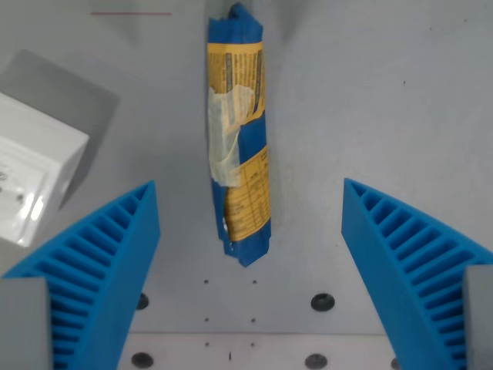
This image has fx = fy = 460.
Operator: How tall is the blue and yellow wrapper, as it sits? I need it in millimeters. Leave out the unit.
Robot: 37
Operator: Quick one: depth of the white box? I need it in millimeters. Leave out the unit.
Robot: 253
